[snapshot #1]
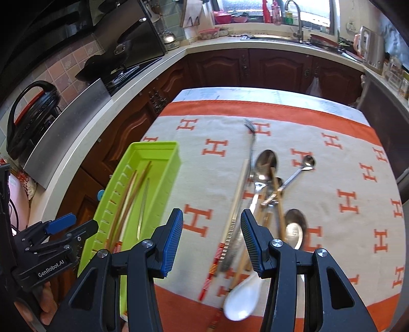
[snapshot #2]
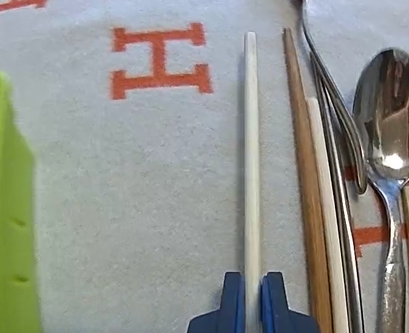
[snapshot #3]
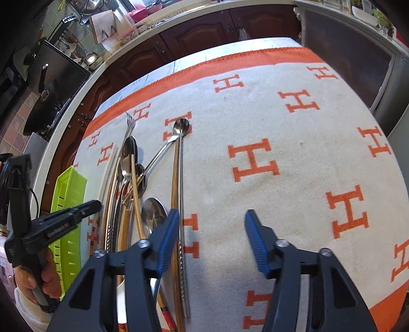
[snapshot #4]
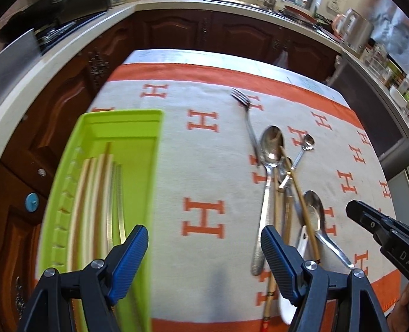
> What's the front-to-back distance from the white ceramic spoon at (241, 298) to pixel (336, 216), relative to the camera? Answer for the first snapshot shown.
Along the optical axis, pixel (336, 216) is offset behind the white ceramic spoon at (241, 298) by 4.2 centimeters.
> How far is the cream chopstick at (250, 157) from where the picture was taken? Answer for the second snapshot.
The cream chopstick at (250, 157) sits 15.1 centimeters from the camera.
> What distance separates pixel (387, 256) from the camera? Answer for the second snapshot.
Pixel (387, 256) is at a depth of 13.7 centimeters.
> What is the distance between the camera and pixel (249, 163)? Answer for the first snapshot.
Measured from the camera, pixel (249, 163) is 27.9 centimeters away.
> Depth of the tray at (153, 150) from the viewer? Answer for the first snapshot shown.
The tray at (153, 150) appears at a camera distance of 30.5 centimeters.
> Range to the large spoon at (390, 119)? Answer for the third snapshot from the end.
The estimated depth of the large spoon at (390, 119) from the camera is 14.4 centimeters.
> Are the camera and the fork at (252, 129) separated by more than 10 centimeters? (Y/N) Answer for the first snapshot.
Y
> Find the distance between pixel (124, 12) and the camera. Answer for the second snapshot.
The depth at pixel (124, 12) is 18.6 centimeters.
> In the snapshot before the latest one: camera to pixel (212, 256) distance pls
The distance between the lens and pixel (212, 256) is 13.4 centimeters.
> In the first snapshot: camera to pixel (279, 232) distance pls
The z-distance from the camera to pixel (279, 232) is 20.1 centimeters.
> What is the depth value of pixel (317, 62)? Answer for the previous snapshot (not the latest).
Measured from the camera, pixel (317, 62) is 19.1 centimeters away.
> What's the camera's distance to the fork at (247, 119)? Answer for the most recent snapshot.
The depth of the fork at (247, 119) is 29.2 centimeters.
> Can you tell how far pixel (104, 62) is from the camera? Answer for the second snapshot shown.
From the look of it, pixel (104, 62) is 17.3 centimeters from the camera.
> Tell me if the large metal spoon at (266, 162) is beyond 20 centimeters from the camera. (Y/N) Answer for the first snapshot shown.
Y
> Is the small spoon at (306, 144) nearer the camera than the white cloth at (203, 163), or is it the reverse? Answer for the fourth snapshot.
Comparing how far the small spoon at (306, 144) and the white cloth at (203, 163) are from the camera, the nearer is the white cloth.
